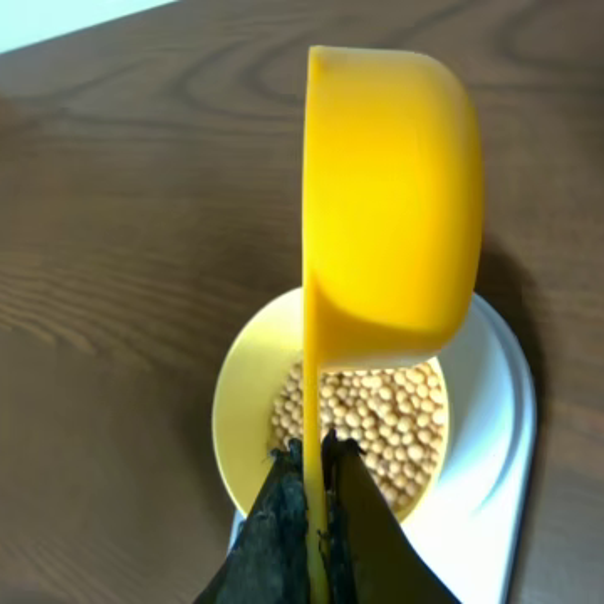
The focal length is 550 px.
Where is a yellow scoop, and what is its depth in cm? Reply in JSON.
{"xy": [391, 128], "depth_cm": 9.5}
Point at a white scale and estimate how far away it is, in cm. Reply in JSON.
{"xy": [462, 527], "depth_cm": 25.4}
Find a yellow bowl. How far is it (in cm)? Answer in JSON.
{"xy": [267, 346], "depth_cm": 28.1}
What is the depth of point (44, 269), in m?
0.535
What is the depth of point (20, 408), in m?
0.497
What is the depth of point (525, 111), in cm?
31.3
